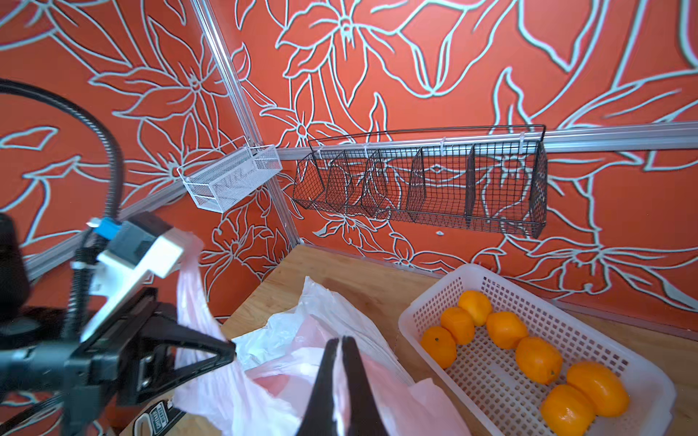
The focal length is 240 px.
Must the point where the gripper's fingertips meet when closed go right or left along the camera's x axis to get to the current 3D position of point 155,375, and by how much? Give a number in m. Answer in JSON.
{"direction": "left", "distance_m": 0.173}

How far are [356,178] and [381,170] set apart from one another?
91mm

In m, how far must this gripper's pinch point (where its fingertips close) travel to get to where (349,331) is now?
0.584

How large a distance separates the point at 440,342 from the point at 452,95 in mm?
497

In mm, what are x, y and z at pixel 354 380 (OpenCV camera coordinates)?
(4, 46, 71)

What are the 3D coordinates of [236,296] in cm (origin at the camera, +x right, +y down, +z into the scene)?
(-39.3, 29.4, 91.6)

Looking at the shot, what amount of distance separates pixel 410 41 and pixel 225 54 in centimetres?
58.3

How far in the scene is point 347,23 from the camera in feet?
1.772

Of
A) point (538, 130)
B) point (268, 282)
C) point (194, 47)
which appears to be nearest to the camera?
point (538, 130)

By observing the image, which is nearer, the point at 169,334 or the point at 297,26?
the point at 169,334

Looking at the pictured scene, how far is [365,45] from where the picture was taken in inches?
21.44

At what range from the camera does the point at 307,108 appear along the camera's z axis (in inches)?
28.22

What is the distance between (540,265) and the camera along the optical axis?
60.6cm

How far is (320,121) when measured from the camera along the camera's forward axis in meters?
0.719

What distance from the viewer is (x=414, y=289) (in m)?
0.744

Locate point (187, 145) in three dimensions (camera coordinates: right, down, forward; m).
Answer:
(-0.457, -0.185, 0.723)

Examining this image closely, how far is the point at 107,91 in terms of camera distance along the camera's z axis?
56.8 cm

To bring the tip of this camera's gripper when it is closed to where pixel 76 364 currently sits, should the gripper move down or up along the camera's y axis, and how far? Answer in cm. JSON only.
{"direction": "down", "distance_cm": 5.6}

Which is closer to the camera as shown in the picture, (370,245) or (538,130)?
(538,130)

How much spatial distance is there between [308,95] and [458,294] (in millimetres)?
644

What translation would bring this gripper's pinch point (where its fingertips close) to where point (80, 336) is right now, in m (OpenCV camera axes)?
(-0.217, 0.046, 0.107)

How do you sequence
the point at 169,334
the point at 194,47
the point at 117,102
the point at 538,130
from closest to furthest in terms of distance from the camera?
the point at 169,334, the point at 538,130, the point at 117,102, the point at 194,47

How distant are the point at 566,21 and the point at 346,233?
0.733m

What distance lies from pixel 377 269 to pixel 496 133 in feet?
1.712

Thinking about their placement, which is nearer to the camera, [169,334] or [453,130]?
[169,334]

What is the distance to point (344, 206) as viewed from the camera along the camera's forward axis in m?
0.687

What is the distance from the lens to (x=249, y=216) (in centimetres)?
93.3
